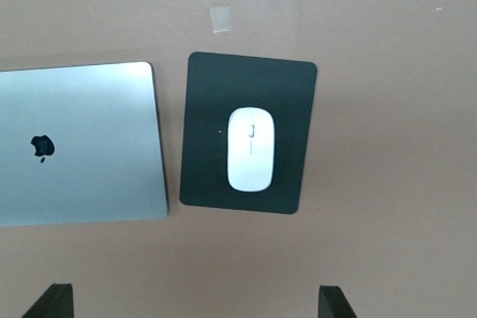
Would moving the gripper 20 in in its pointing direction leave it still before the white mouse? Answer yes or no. No.
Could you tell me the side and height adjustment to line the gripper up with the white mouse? Right 1.8 in, then up 1.8 in.
